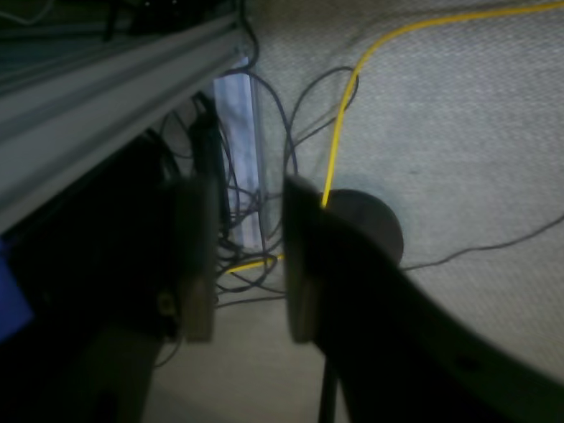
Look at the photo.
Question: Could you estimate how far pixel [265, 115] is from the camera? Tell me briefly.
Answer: About 22.1 inches from the camera.

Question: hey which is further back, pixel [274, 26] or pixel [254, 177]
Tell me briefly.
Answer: Pixel [254, 177] sits farther back.

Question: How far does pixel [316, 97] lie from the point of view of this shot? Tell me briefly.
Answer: The camera is 21.3 inches from pixel [316, 97].

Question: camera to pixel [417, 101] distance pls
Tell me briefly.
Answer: Maybe 20.5 inches.

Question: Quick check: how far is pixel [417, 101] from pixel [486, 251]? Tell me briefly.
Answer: Approximately 9.7 inches.

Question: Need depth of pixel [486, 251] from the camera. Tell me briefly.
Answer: Maybe 23.6 inches.

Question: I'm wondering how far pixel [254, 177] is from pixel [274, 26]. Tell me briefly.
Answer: Looks like 8.1 inches.

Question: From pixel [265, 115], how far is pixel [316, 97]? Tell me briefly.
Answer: 2.9 inches

